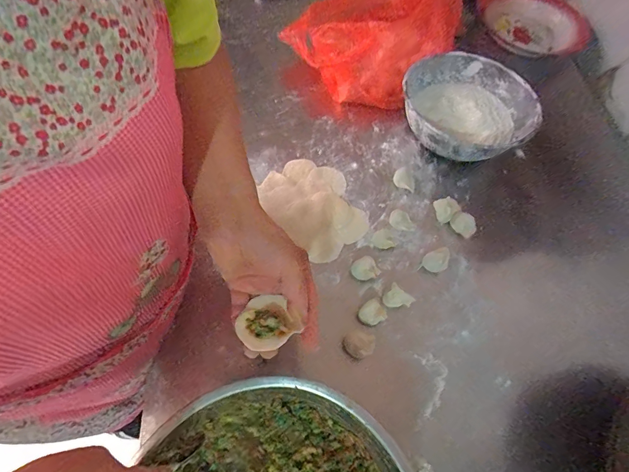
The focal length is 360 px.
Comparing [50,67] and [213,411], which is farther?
[213,411]

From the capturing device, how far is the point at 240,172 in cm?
33.0

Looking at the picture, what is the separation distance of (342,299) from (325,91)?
0.385 meters

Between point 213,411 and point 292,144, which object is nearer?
point 213,411

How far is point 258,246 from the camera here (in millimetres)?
316

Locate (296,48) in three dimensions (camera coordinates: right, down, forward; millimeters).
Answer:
(-32, -334, 645)

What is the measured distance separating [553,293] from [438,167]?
0.279 meters

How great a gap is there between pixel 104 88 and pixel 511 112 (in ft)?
2.196

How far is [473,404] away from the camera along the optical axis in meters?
0.463

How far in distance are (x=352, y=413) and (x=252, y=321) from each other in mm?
131

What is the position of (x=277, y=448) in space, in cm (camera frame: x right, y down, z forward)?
(-3.9, 22.4, 38.2)

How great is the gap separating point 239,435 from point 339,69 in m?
0.586

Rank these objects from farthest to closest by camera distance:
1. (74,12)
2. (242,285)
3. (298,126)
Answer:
(298,126) > (242,285) > (74,12)

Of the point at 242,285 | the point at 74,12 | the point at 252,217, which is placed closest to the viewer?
the point at 74,12

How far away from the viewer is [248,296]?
358mm

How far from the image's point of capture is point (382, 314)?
486 mm

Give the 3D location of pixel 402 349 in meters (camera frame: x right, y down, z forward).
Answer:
(0.118, 0.153, 0.488)

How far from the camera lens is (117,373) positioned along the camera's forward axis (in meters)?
0.376

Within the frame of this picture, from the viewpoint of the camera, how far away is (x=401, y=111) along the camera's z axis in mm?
664

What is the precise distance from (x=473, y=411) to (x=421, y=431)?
0.071 metres

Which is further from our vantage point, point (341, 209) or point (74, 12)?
point (341, 209)

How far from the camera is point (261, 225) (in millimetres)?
321

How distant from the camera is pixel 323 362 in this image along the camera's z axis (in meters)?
0.520
